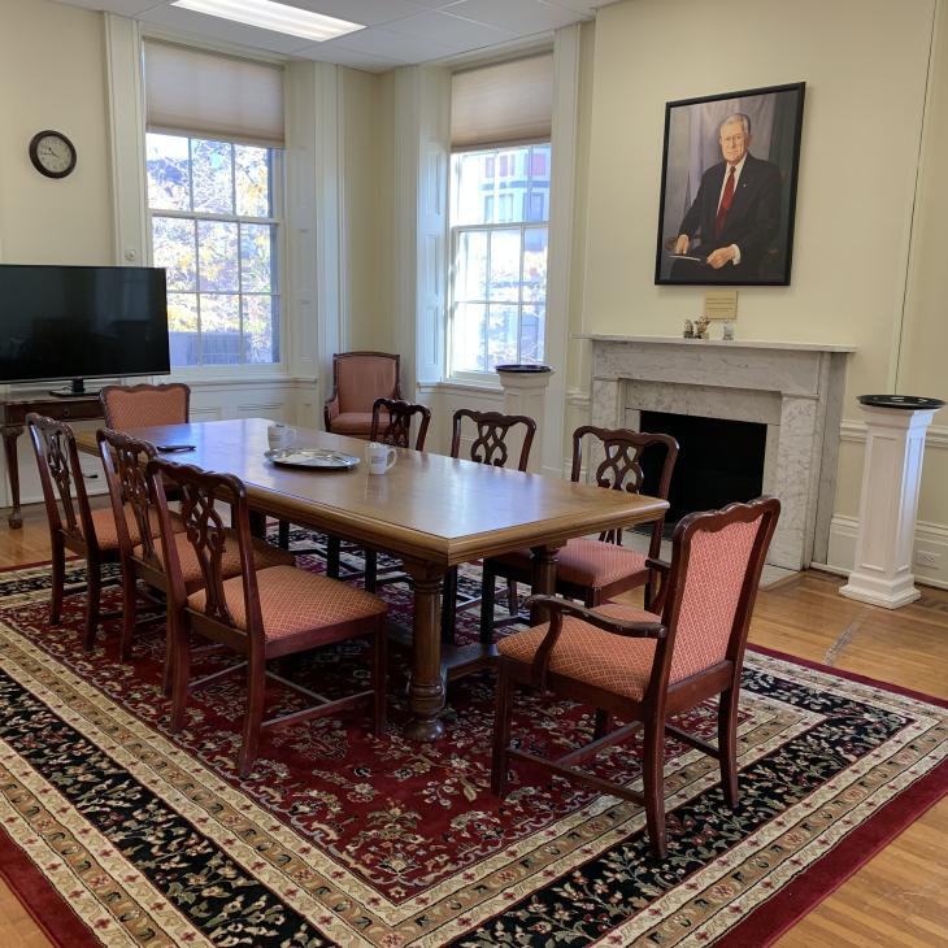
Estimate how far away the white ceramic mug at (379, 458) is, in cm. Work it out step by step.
Opposite edges: (380, 443), (380, 475)
Actual size ~ 11.5 cm
Size in the image = 475 - 443 = 32 px
Focal length ~ 940 px
Distance = focal length * actual size / size in the image = 940 * 11.5 / 32 = 337.8 cm
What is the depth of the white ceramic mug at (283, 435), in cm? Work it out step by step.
Opposite edges: (275, 422), (275, 450)
Actual size ~ 11.6 cm
Size in the image = 450 - 422 = 28 px
Distance = focal length * actual size / size in the image = 940 * 11.6 / 28 = 389.4 cm
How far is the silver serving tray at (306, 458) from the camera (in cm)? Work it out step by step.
Opposite edges: (266, 457), (359, 461)
Actual size ~ 35.4 cm
Size in the image = sqrt((359 - 266)**2 + (461 - 457)**2) = 93 px
Distance = focal length * actual size / size in the image = 940 * 35.4 / 93 = 357.8 cm
